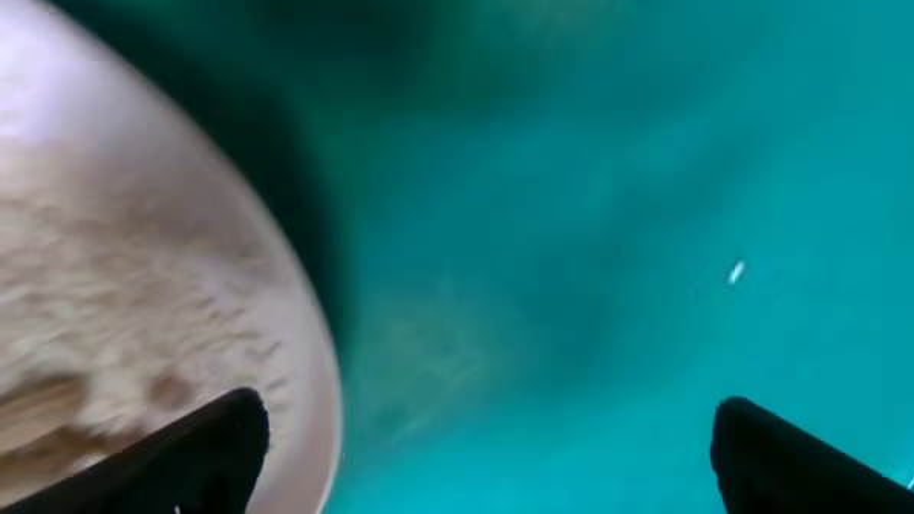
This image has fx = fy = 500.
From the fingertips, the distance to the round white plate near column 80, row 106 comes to 93 millimeters.
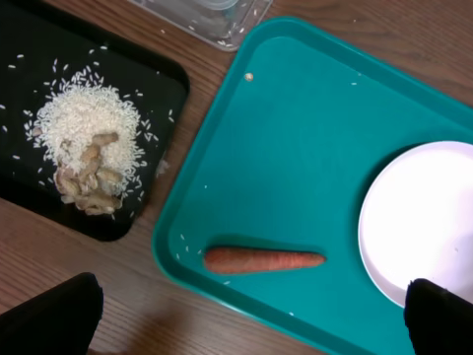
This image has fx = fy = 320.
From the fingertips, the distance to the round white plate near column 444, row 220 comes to 335 millimeters.
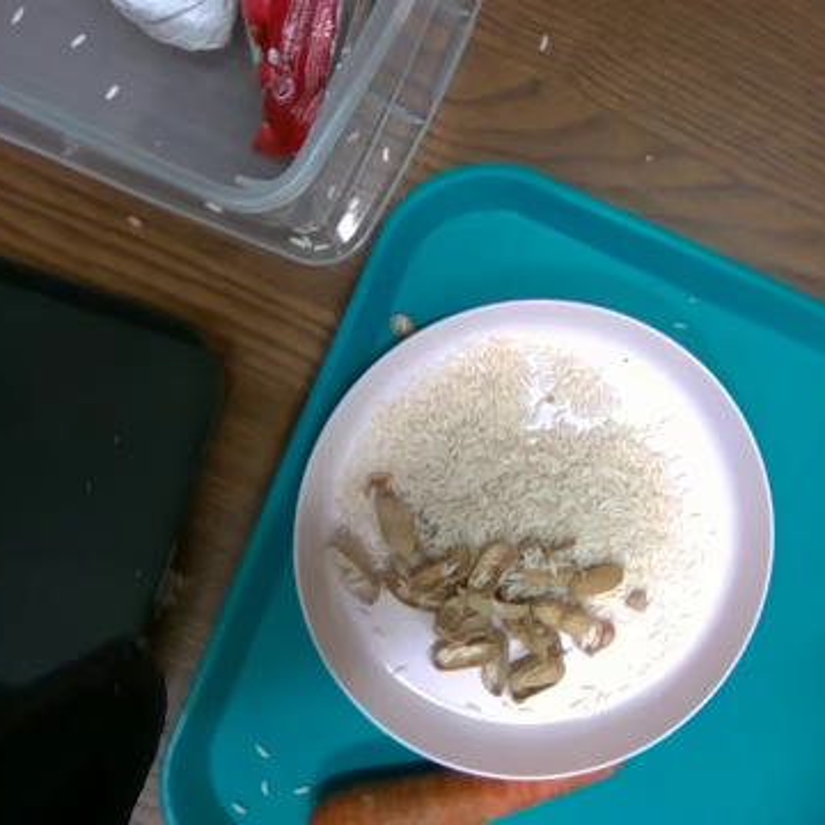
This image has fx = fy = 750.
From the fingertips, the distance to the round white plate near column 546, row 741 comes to 225 millimeters.
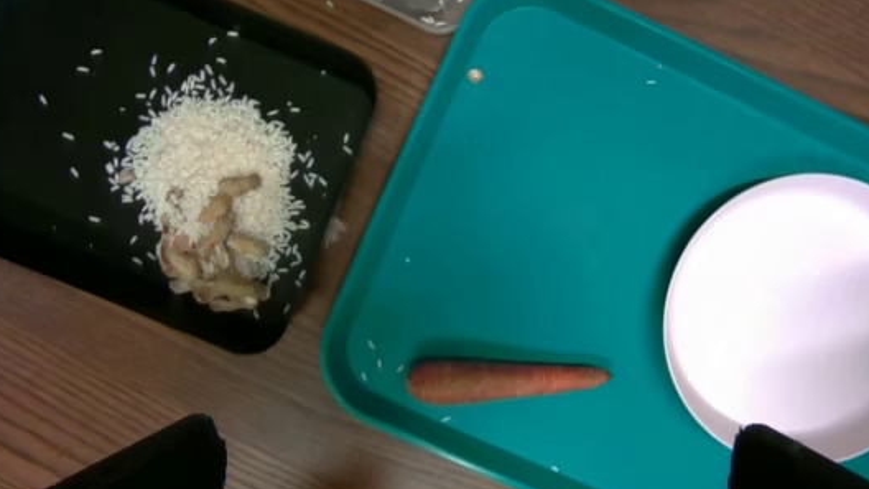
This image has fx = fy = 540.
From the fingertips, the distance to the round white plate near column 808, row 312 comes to 339 millimeters.
